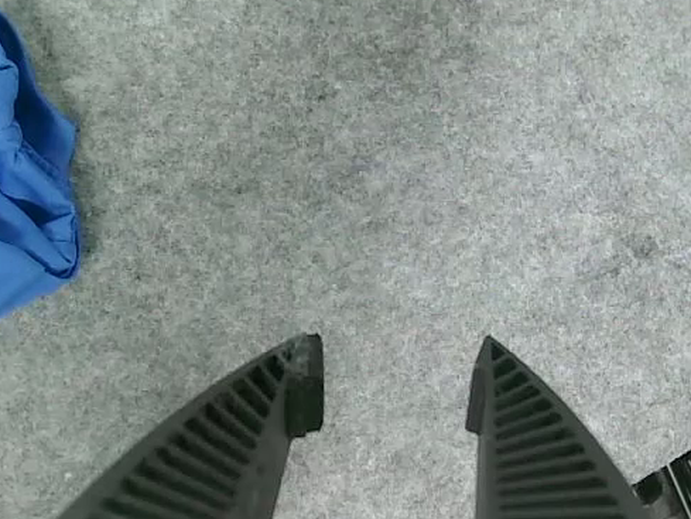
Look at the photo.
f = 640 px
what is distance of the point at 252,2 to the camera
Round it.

28 cm.

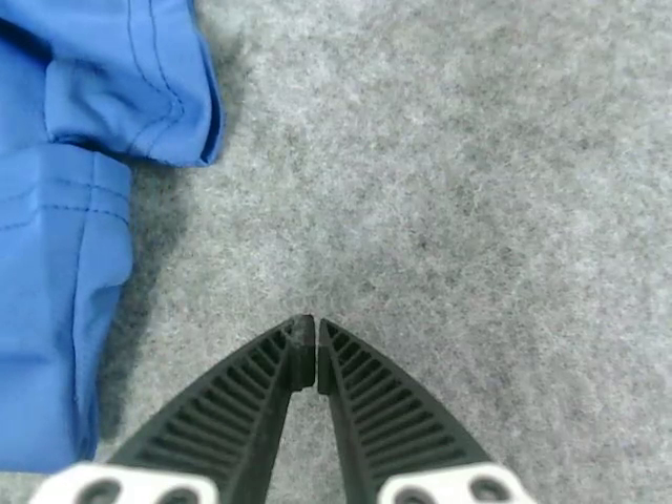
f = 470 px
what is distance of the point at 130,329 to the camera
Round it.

14 cm.

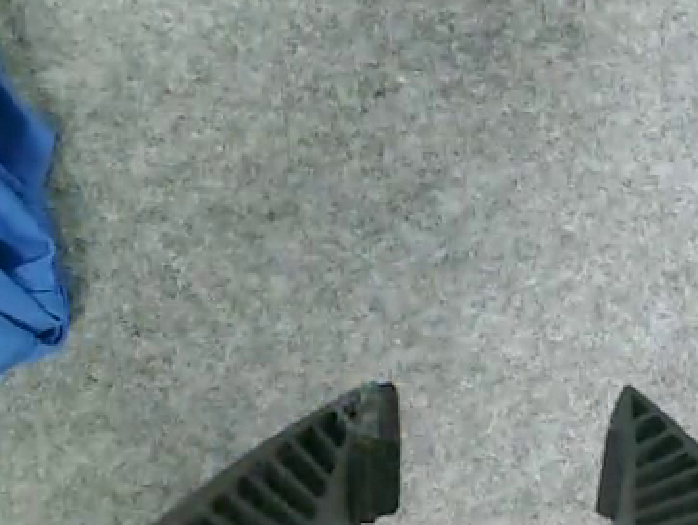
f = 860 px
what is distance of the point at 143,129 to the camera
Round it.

29 cm.

